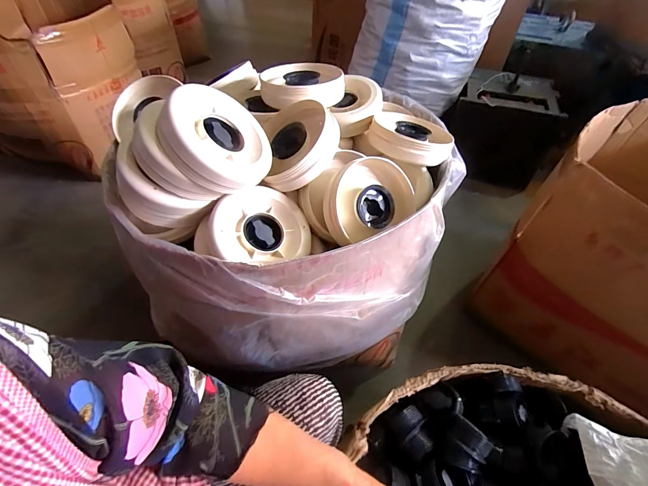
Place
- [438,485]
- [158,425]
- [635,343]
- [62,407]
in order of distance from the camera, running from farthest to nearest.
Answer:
[635,343], [438,485], [158,425], [62,407]

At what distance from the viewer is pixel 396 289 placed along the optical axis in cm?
62.5

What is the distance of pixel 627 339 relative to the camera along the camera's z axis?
0.682 metres

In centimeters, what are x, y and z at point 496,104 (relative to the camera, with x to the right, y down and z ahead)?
(68.6, -55.1, 133.0)

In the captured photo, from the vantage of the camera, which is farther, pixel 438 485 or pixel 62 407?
pixel 438 485

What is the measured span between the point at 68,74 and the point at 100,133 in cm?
21.7

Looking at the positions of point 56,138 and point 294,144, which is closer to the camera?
point 294,144

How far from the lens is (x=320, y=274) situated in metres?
0.474

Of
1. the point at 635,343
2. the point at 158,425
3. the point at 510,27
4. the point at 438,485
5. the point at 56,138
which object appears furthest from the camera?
the point at 510,27

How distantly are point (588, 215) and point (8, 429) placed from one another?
2.763 ft

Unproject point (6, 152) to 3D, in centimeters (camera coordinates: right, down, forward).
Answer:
(-139.7, -39.6, 147.2)

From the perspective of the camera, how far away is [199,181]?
0.443m

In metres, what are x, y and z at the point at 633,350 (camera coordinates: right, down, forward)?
(0.632, 0.220, 0.683)

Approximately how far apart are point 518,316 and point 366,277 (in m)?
0.562

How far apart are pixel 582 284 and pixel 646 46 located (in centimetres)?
137.1

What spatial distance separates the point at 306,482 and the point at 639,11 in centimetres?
201.7

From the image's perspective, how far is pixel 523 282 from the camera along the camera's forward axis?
2.643 feet

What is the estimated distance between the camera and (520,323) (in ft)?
2.854

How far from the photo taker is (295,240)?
536 mm

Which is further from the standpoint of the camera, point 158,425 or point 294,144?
point 294,144

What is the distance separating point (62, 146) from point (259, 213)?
1271 millimetres

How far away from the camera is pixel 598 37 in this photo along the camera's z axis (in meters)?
1.464

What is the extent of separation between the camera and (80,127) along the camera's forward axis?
1.294 meters
